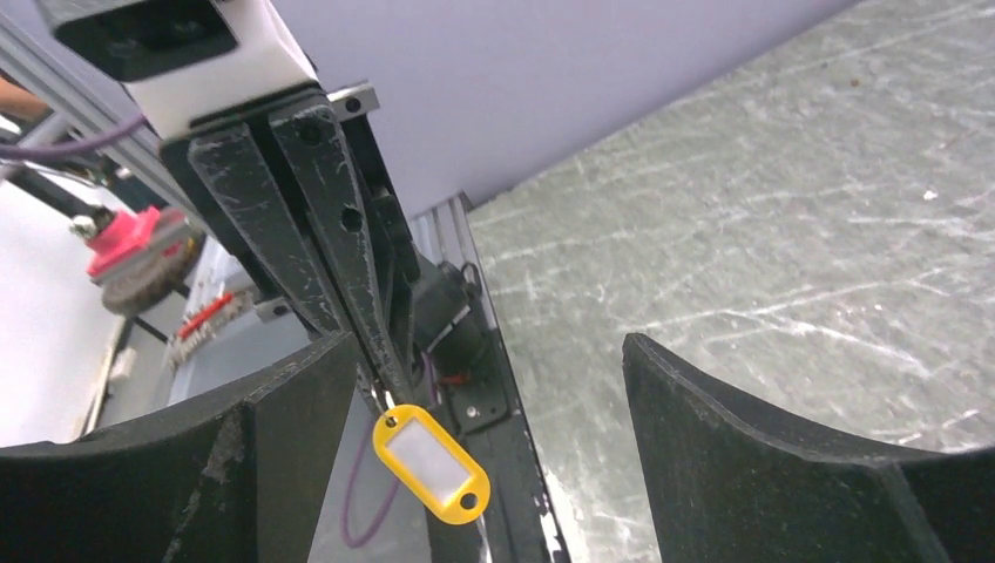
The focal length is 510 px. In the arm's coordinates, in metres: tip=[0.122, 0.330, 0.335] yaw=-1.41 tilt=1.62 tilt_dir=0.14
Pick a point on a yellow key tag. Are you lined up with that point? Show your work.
Yellow key tag: at (419, 452)
Spot straight below the gripper: below the picture
Error right in the picture ~ -0.042 m
Error up in the picture ~ -0.011 m (measured parallel to the ground, though from here the point appears above the landing spot)
Picture right, in the arm's axes = (cos(yaw), sin(yaw)) = (cos(-1.41), sin(-1.41)) = (0.160, -0.987)
Picture up, in the arm's axes = (-sin(yaw), cos(yaw)) = (0.987, 0.160)
Move = error right * picture right + error up * picture up = -0.042 * (0.160, -0.987) + (-0.011) * (0.987, 0.160) = (-0.018, 0.040) m
Goal = tip + move = (0.122, 0.330) + (-0.018, 0.040) = (0.104, 0.370) m
Length of the move = sqrt((-0.018)**2 + 0.040**2) = 0.044 m
Lined up (within 0.02 m)? 0.044 >= 0.02, so no
